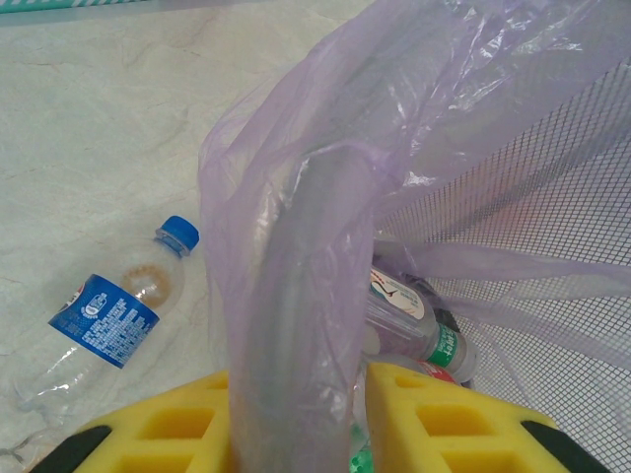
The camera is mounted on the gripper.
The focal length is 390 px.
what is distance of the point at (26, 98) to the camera Maybe 33.0 cm.
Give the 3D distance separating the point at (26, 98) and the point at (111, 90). 6.8 cm
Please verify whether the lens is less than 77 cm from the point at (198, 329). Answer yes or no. Yes
